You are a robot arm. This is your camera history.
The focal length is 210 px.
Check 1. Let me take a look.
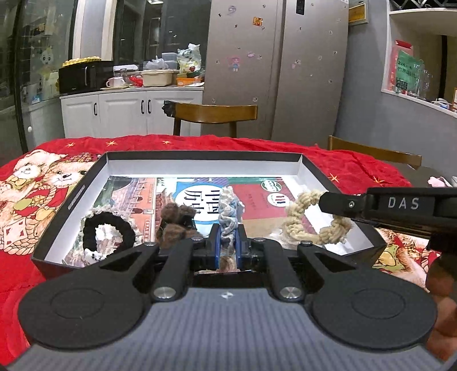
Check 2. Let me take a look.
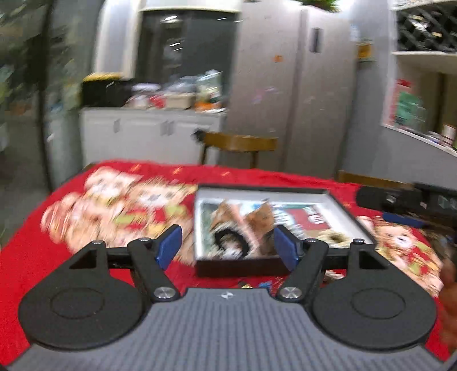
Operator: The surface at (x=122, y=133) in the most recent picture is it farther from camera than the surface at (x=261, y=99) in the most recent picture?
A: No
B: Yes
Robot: B
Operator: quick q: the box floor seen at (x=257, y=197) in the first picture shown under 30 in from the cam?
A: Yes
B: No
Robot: A
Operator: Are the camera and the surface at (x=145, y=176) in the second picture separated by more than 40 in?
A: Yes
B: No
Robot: B
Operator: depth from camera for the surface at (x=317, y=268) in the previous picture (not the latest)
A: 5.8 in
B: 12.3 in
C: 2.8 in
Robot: C
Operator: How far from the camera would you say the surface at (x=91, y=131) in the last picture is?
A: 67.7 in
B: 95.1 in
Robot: A
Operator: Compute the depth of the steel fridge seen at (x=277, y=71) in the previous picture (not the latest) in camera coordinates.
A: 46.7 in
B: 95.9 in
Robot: A
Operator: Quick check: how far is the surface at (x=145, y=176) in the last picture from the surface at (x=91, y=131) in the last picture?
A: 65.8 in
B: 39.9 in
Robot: A
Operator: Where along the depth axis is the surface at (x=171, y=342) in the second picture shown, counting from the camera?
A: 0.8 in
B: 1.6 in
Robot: B
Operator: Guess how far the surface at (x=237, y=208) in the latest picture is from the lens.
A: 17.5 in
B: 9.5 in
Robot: A
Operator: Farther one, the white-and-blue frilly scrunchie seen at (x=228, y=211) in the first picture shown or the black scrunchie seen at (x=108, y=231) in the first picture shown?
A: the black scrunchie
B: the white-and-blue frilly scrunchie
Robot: A
